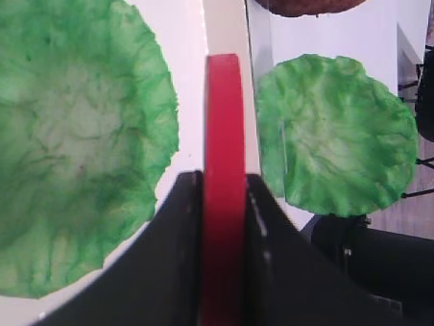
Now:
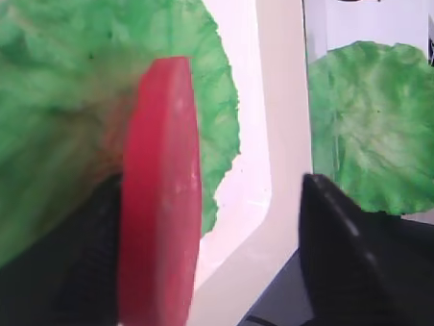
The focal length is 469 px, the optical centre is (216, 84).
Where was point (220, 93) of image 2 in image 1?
[160, 96]
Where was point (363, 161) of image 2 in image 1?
[312, 166]
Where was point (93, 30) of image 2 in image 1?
[31, 35]
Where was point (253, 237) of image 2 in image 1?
hidden
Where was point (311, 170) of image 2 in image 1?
[257, 172]
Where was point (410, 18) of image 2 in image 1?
[375, 37]
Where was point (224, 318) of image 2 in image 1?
hidden
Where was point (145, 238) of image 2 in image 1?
moved
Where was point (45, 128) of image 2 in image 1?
out of view
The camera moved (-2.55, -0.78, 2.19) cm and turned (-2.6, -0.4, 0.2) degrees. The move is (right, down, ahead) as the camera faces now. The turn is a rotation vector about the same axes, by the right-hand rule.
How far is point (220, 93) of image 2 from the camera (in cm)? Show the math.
Same point in image 1: (160, 96)
Lens distortion: small
Without the rotation = (160, 96) rotated by (2.6, 0.4, -0.2) degrees = (163, 75)
Shift in x = 163 - 220 = -57 px
Pixels from centre = 163 - 216 = -53 px
Depth = (focal length × move right - pixels from centre × move ahead) / shift = (469 × (-2.55) - (-53) × 2.19) / (-57) = (-1195.95 - (-116.07)) / (-57) = -1079.88 / (-57) = 18.9 cm
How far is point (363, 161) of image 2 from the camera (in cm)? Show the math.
Same point in image 1: (312, 166)
Lens distortion: small
Without the rotation = (312, 166) rotated by (2.6, 0.4, -0.2) degrees = (315, 144)
Shift in x = 315 - 363 = -48 px
Pixels from centre = 315 - 216 = 99 px
Depth = (focal length × move right - pixels from centre × move ahead) / shift = (469 × (-2.55) - 99 × 2.19) / (-48) = (-1195.95 - 216.81) / (-48) = -1412.76 / (-48) = 29.4 cm
